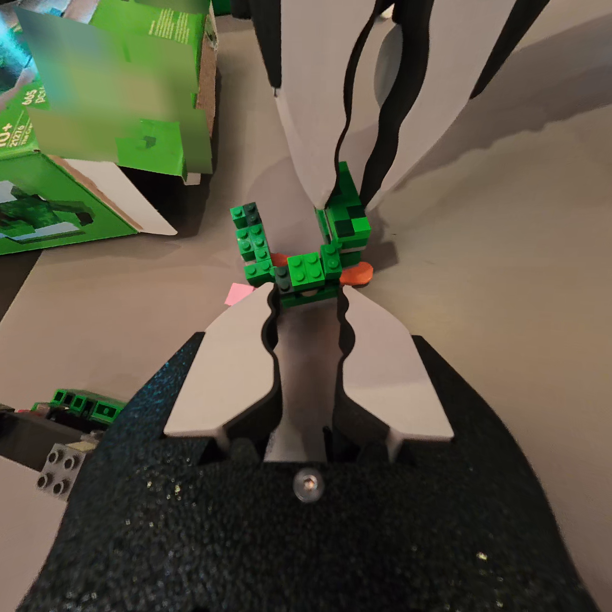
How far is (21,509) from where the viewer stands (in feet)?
0.497

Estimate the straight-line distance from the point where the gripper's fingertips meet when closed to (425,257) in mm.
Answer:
83

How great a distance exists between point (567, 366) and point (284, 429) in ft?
0.500

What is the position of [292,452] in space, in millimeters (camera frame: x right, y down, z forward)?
(-8, 80, 140)

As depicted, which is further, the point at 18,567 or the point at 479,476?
the point at 18,567

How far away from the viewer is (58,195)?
16.8 cm

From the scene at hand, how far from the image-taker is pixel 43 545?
0.469 feet

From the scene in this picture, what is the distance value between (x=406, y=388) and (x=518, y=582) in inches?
1.55

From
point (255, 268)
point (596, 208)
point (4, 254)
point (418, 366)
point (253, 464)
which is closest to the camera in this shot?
point (253, 464)

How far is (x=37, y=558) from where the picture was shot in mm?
141

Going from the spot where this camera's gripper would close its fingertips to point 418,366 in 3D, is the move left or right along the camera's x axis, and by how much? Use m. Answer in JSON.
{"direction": "right", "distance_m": 0.035}

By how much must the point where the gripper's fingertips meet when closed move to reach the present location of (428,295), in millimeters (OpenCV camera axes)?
(75, 3, 13)

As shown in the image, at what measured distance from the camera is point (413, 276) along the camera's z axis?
163mm

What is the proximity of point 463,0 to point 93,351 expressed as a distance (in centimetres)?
25.1

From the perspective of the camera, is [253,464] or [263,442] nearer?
[253,464]

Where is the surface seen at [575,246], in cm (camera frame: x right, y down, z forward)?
(16.0, -3.6, 15.3)

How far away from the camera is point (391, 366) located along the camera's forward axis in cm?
8.1

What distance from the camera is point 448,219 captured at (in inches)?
6.79

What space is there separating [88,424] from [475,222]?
0.858 ft

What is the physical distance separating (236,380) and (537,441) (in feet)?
0.485

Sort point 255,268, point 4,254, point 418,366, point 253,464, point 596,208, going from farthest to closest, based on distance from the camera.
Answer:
point 4,254 → point 596,208 → point 255,268 → point 418,366 → point 253,464

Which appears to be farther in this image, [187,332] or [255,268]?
[187,332]

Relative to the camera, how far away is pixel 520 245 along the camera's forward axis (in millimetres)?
158

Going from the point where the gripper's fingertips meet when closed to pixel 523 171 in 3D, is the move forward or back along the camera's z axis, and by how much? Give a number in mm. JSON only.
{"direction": "forward", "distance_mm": 32}

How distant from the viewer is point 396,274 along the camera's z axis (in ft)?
0.541

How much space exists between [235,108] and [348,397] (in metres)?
0.291

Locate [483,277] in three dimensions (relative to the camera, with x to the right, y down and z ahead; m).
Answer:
(0.108, -0.017, 0.155)
